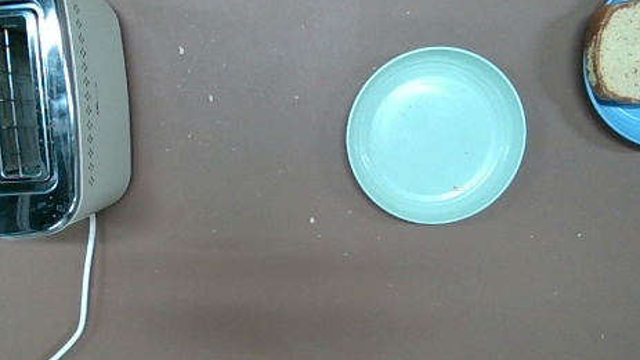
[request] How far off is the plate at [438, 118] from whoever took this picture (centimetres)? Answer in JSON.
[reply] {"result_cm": 60.7}
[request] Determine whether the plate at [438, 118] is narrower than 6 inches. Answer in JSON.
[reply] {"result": false}
